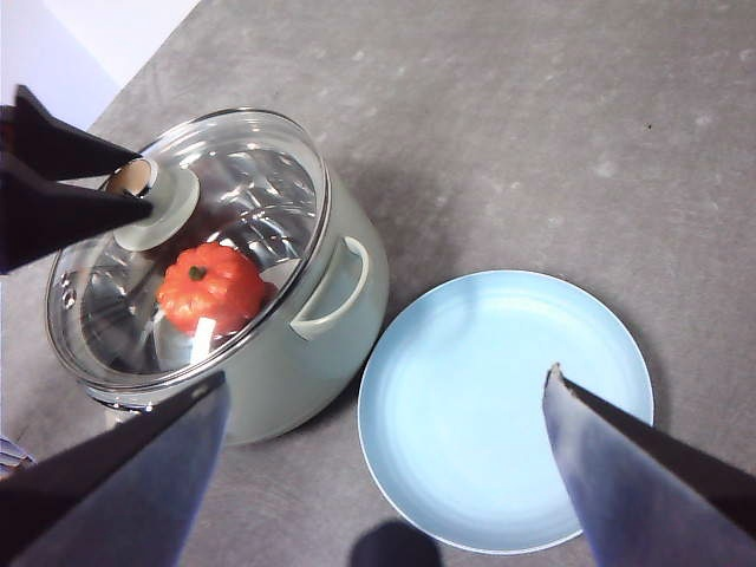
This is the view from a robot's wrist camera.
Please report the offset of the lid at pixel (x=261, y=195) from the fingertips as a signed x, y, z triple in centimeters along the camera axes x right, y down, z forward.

(-11.2, -10.3, 34.2)

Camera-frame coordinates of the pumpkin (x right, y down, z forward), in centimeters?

(-13.1, 0.1, 40.2)

